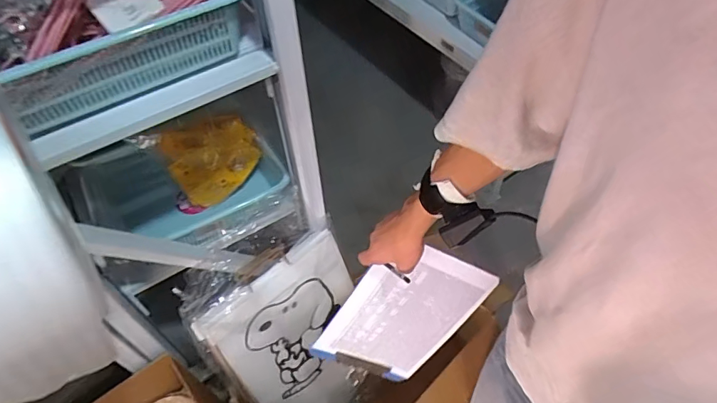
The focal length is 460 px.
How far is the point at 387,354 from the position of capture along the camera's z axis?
0.853m

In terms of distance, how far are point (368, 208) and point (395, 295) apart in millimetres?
1017

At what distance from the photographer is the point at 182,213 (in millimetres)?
1051

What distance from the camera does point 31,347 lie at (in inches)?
16.93

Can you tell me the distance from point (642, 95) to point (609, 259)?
12.3 cm

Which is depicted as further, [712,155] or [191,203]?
[191,203]

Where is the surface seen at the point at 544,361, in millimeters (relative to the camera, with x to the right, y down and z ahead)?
(209, 180, 522)

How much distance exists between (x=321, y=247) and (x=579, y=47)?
2.643 ft

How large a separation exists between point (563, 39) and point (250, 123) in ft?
2.769

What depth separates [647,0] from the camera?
0.233 m

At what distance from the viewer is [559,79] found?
1.125 ft

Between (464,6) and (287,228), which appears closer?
(287,228)

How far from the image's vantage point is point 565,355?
1.506 ft

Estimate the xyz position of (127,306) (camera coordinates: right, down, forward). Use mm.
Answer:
(-457, 208, 920)

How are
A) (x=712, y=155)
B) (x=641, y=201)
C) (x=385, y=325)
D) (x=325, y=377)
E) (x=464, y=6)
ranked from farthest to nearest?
(x=464, y=6), (x=325, y=377), (x=385, y=325), (x=641, y=201), (x=712, y=155)

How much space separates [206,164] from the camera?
103.4cm

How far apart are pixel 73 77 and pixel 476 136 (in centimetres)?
52.3

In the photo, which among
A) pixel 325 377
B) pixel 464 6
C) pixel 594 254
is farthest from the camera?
pixel 464 6

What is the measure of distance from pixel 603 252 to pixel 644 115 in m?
0.111

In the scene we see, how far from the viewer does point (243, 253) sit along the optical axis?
103.0 centimetres

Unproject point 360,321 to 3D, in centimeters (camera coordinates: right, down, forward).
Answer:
(0.4, 20.7, 80.0)

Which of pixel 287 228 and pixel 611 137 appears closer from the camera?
pixel 611 137

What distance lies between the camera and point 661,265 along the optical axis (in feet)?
0.918
